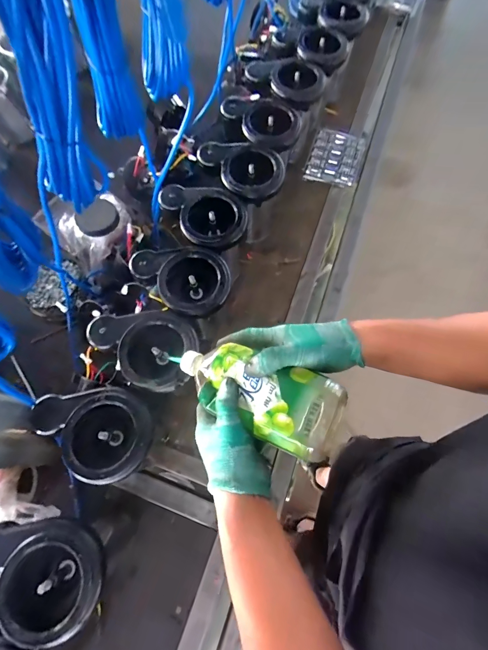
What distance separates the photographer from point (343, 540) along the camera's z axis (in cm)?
39.6

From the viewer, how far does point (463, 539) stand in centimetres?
22.1

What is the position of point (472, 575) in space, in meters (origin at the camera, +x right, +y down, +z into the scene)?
(0.146, 0.160, 0.201)

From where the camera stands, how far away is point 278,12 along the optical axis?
87.6 cm

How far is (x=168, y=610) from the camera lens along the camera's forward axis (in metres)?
0.561

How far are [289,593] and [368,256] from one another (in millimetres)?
1753

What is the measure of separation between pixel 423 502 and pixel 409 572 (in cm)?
5.4

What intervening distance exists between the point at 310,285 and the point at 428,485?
46.5 centimetres

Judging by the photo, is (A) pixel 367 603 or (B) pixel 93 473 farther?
(B) pixel 93 473

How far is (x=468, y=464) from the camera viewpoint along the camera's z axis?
0.814ft

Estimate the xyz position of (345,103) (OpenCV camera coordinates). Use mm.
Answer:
(281, -617, 875)

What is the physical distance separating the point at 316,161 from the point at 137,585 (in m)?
0.973

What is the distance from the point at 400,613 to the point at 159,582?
503 millimetres

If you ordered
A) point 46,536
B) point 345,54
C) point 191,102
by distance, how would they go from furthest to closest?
point 345,54, point 191,102, point 46,536

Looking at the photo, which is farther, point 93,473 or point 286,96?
point 286,96

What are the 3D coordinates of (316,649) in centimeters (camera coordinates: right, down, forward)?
(5.9, 26.7, 25.9)

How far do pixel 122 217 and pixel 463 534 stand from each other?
2.301 feet

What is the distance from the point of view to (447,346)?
0.355 m

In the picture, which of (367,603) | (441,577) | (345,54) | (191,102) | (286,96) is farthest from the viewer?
(345,54)

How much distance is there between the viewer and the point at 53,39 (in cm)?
25.1

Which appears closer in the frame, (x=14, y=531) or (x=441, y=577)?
(x=441, y=577)

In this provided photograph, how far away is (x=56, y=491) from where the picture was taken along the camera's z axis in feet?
1.847

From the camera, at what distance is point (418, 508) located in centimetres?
27.4
